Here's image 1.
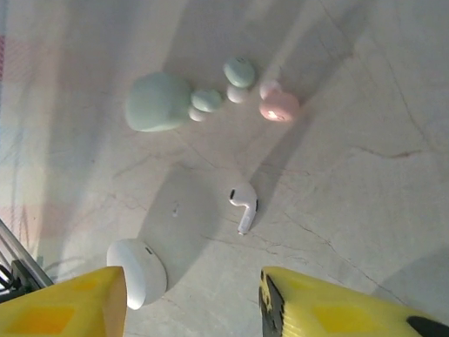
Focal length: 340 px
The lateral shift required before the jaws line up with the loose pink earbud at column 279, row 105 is 4.8cm right.
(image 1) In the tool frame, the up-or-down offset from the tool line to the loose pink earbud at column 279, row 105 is 1.6cm up.
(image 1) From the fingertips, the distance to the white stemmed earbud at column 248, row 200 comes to 11.8cm.
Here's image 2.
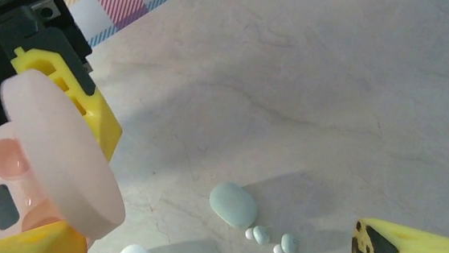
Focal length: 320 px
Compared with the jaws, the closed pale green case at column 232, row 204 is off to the right.
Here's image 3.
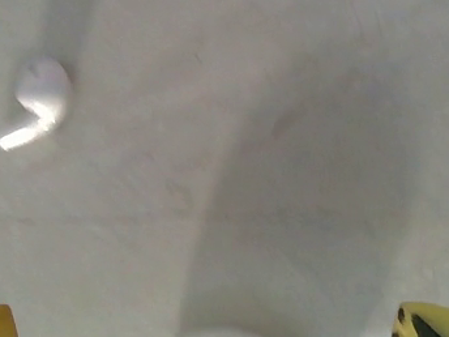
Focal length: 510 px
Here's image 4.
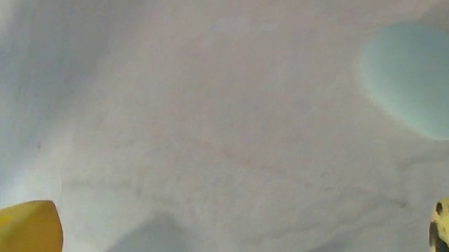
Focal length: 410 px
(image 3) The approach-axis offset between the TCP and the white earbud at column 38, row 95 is 7.1cm.
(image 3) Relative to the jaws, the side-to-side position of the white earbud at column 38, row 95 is 4.7cm left.
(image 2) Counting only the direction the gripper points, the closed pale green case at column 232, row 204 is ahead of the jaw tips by 21.1cm.
